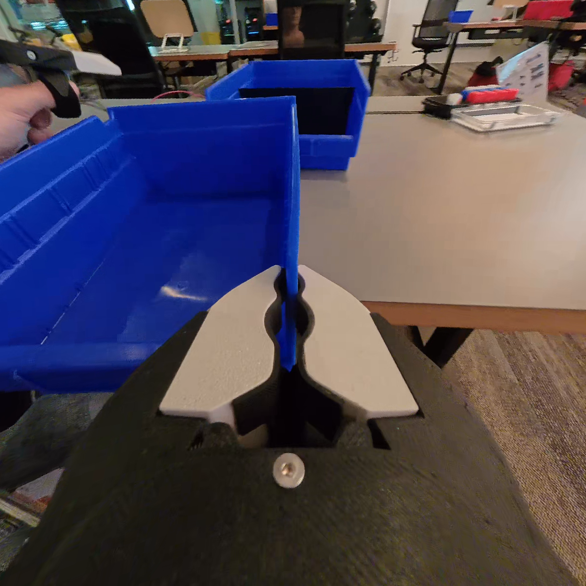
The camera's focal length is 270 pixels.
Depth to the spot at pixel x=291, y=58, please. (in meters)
1.873 meters
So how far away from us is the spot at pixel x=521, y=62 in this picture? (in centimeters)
196.1 centimeters
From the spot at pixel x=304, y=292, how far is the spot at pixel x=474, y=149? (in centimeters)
51.8 centimeters
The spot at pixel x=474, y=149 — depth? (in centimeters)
45.1 centimeters
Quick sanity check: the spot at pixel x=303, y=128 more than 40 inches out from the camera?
no
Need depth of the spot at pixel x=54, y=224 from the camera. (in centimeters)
21.7 centimeters
